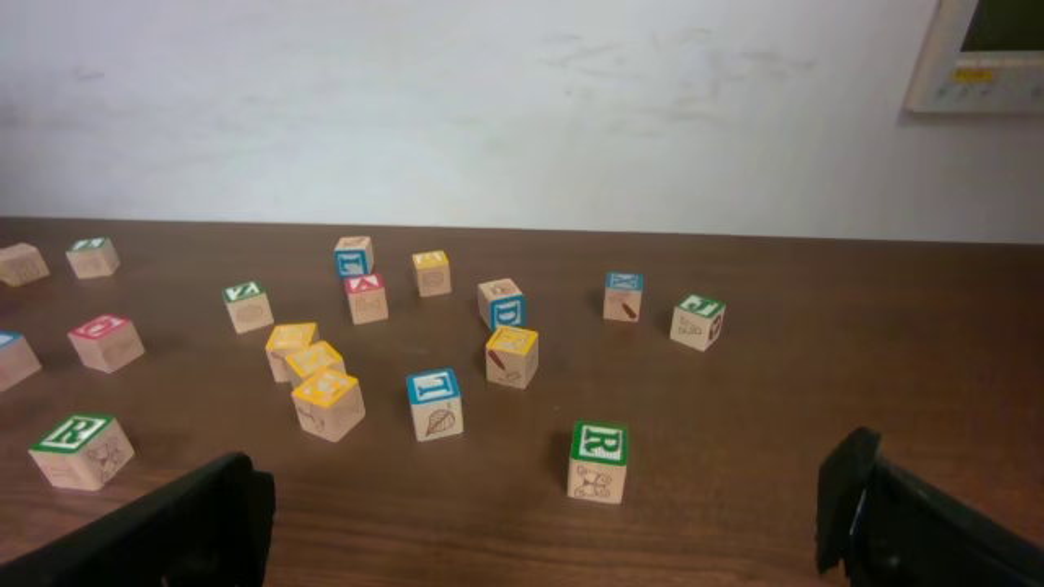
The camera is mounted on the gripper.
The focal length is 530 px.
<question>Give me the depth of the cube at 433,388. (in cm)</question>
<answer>33.3 cm.</answer>
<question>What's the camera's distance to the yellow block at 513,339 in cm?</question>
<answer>38.1 cm.</answer>
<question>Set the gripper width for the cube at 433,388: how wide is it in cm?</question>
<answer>3.0 cm.</answer>
